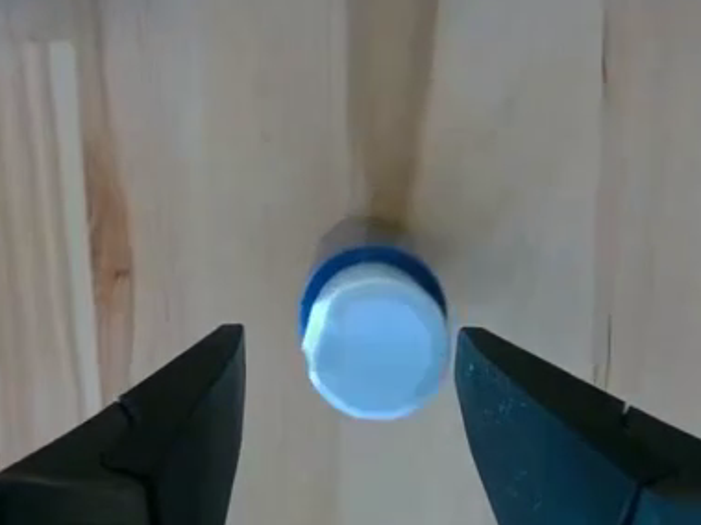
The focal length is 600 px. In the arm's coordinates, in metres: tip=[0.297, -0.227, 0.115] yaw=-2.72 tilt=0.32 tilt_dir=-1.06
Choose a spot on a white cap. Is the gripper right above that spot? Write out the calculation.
White cap: pixel (378, 346)
Where the gripper would land: (348, 359)
Offset right in the image ~ 0.006 m
Offset up in the image ~ 0.003 m
Image right, in the arm's axes = (cos(yaw), sin(yaw)) = (cos(-2.72), sin(-2.72)) = (-0.912, -0.409)
Image up, in the arm's axes = (-sin(yaw), cos(yaw)) = (0.409, -0.912)
Move = offset right * image right + offset up * image up = 0.006 * (-0.912, -0.409) + 0.003 * (0.409, -0.912) = (-0.004, -0.005) m
Target = tip + move = (0.297, -0.227) + (-0.004, -0.005) = (0.293, -0.232) m
Length of the move = sqrt((-0.004)**2 + (-0.005)**2) = 0.006 m
Lined up (within 0.02 m)? 0.006 < 0.02, so yes
